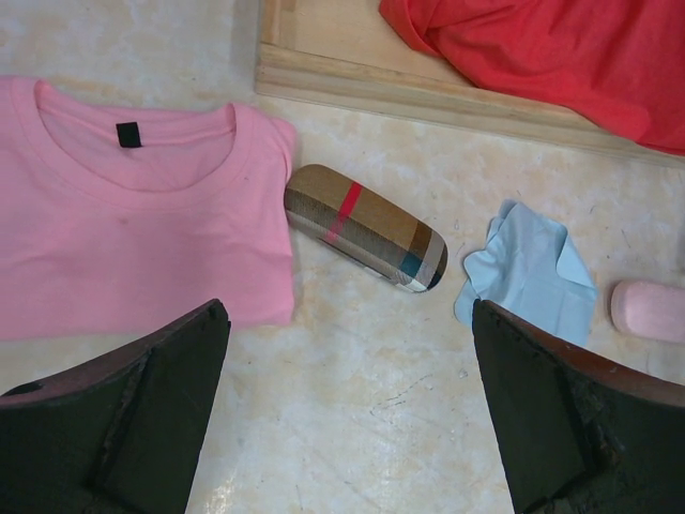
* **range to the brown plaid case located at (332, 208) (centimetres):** 35
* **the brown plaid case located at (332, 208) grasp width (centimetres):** 6
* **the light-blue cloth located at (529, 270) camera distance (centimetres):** 43
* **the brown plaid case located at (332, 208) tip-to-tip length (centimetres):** 16
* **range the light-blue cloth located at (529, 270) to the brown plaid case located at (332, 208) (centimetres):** 22
